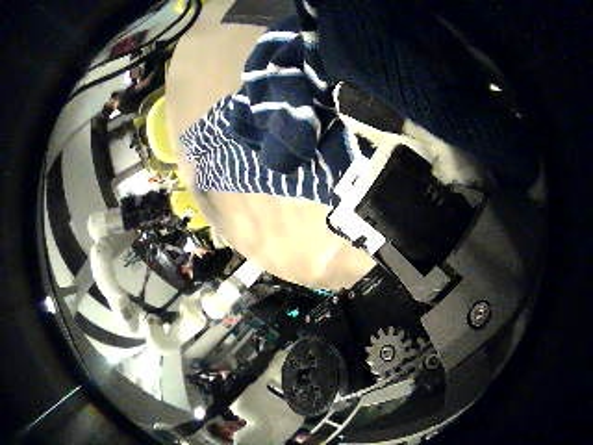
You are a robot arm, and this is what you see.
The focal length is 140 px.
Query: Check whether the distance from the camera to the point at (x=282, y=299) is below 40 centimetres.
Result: no
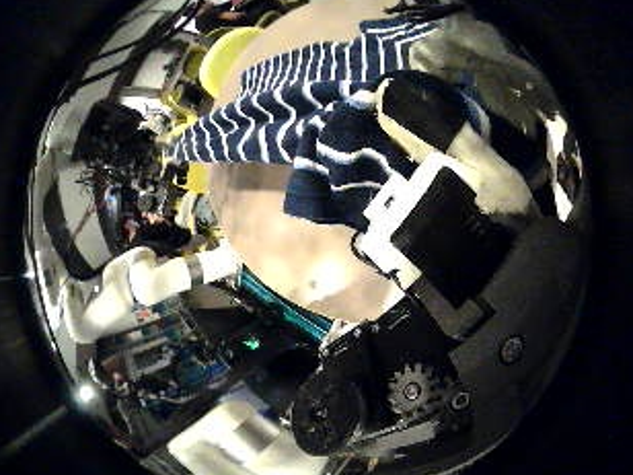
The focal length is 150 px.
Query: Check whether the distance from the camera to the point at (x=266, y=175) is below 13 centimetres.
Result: no
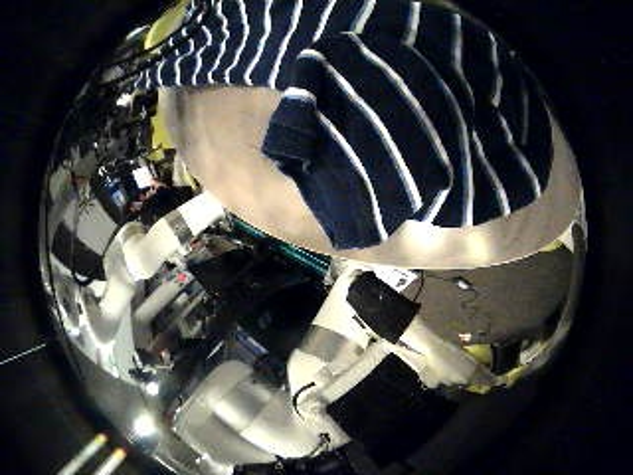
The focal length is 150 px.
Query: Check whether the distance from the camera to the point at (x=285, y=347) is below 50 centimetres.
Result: yes
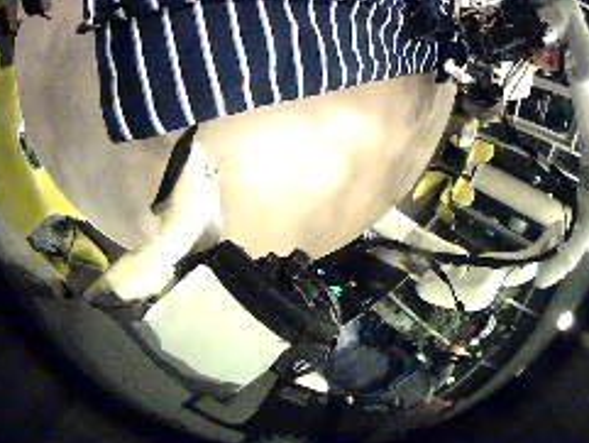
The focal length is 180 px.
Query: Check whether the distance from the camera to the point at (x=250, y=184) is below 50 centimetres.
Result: yes
